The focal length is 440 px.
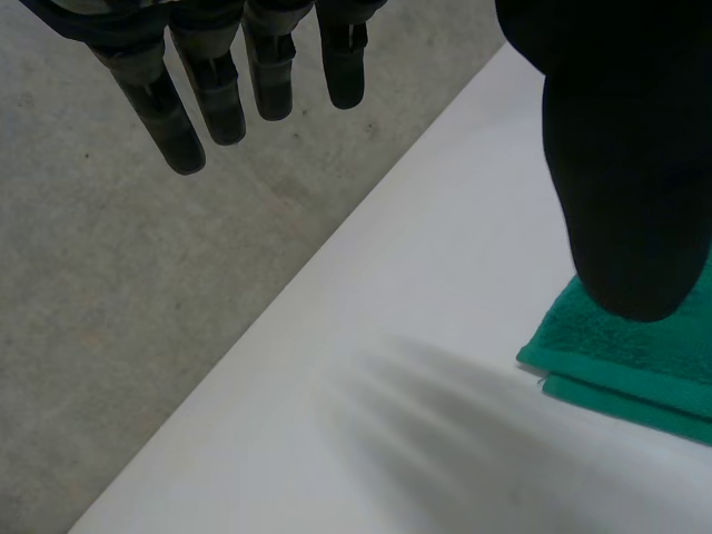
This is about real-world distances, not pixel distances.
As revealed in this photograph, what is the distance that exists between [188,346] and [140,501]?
21.1 cm

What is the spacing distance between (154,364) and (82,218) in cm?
21.9

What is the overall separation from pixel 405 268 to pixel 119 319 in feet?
1.330

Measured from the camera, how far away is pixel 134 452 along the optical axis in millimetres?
611

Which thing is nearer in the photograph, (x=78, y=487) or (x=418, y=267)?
(x=418, y=267)

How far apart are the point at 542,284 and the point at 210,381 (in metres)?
0.484

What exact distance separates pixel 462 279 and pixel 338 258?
0.273m

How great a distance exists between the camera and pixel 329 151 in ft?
2.327

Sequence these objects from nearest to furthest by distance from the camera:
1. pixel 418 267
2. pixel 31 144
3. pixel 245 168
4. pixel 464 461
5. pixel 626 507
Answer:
pixel 626 507 < pixel 464 461 < pixel 418 267 < pixel 31 144 < pixel 245 168

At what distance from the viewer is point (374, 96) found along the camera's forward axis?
0.737m

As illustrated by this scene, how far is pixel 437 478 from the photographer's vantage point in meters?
0.248

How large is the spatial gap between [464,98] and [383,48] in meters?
0.165

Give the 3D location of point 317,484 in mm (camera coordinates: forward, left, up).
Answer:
(309, 28, -152)

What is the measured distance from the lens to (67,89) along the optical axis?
544mm

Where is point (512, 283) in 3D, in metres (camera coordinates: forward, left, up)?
(0.322, -0.115, -0.009)

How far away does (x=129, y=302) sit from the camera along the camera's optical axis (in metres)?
0.595

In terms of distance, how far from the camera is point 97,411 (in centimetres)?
58.9

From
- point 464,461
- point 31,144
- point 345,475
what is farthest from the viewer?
point 31,144

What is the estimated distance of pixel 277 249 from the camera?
2.244 feet

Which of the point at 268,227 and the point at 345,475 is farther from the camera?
the point at 268,227

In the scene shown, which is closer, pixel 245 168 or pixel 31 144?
pixel 31 144

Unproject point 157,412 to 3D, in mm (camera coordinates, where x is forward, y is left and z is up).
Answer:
(622, 286, -203)

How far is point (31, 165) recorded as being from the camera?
534 millimetres
